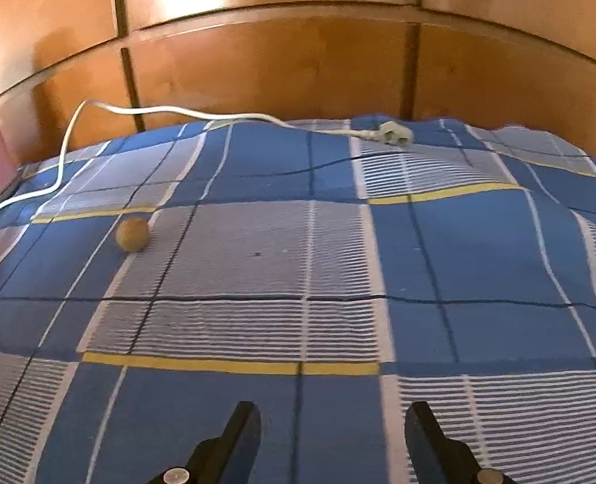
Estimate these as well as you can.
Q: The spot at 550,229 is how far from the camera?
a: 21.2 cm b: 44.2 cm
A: a: 21.2 cm
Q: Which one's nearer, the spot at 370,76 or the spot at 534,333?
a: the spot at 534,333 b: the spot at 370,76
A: a: the spot at 534,333
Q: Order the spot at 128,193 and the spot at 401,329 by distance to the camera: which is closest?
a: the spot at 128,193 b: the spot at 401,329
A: b: the spot at 401,329
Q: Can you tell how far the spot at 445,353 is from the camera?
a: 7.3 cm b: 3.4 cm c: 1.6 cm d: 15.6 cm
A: d: 15.6 cm
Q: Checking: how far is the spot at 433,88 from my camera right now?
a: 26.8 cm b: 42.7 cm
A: b: 42.7 cm
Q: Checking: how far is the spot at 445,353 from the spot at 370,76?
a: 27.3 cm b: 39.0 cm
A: b: 39.0 cm
